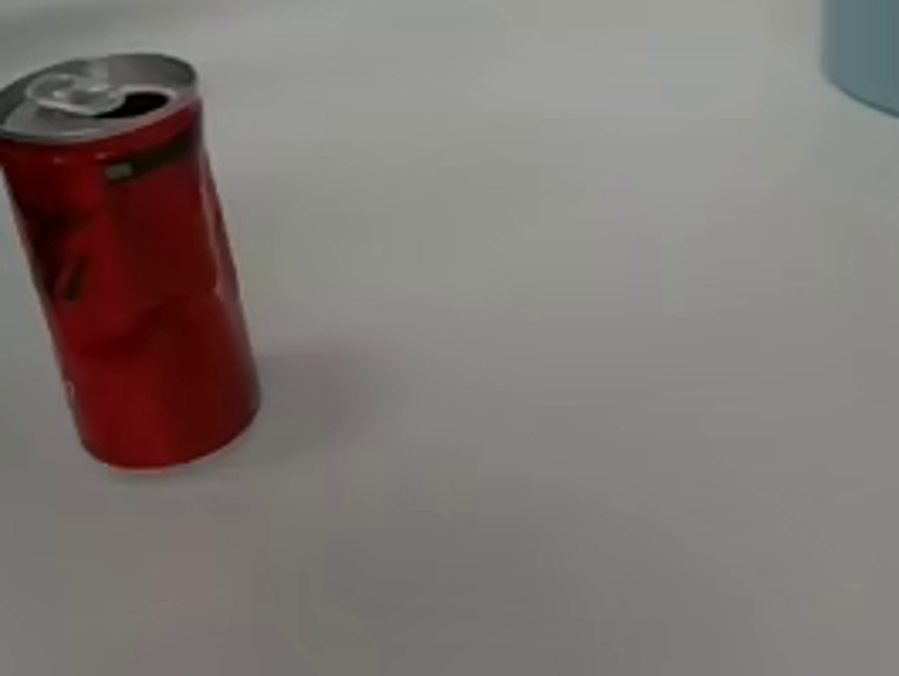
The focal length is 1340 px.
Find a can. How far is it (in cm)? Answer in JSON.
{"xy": [116, 214], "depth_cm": 31.7}
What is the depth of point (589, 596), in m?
0.307
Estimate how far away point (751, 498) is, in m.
0.331
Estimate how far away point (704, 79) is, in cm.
56.8
